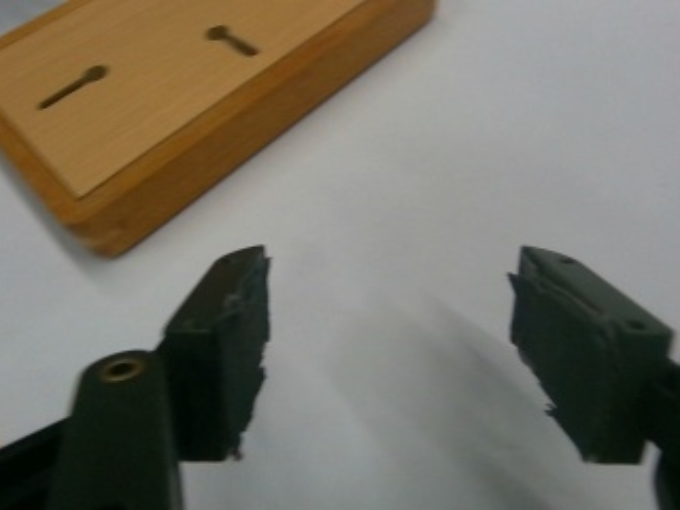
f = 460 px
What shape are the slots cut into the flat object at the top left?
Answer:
They are keyhole-shaped, each with a round end and a narrow straight slit.
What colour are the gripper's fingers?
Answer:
Black or very dark
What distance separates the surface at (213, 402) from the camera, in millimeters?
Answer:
69
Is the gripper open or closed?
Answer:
Open
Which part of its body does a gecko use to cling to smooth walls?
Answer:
A gecko clings to smooth walls with the tiny hairs on its toe pads.
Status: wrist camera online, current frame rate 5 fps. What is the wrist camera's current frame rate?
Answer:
The wrist camera's current frame rate is 5 fps.
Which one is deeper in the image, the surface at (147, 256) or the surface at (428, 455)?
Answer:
surface at (147, 256)
